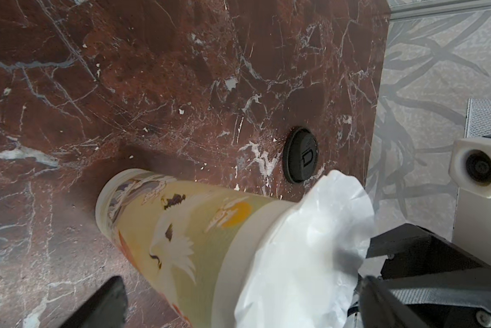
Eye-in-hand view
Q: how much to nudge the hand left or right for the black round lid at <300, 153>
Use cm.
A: 8.9 to the right
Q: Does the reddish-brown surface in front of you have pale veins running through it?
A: Yes, pale veins run across the reddish-brown surface.
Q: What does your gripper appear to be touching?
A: A crumpled white sheet-like item
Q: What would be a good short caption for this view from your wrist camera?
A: Floral cylinder on a marbled surface
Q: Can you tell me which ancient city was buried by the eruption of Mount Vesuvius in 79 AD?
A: Pompeii was buried by that eruption, along with nearby towns such as Herculaneum.
